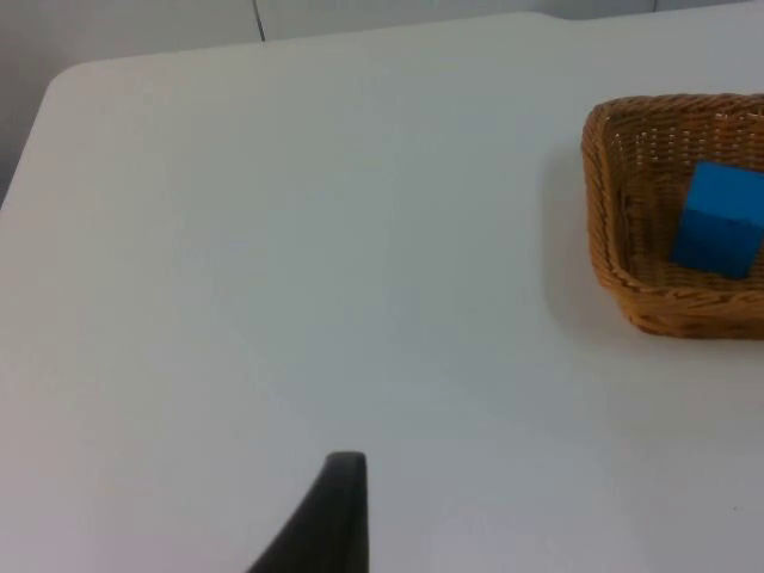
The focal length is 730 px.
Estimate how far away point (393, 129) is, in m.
0.637
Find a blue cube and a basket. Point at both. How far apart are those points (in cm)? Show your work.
Blue cube: pixel (720, 220), depth ≈ 45.7 cm
Basket: pixel (621, 275), depth ≈ 42.9 cm
Gap in the image plane ≈ 7.8 cm
Depth gap = 45.7 - 42.9 = 2.8 cm
Distance = √(gap in the image plane² + depth gap²) = √(7.8² + 2.8²) = 8.3 cm
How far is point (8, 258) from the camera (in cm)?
57.0
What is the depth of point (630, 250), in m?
0.512
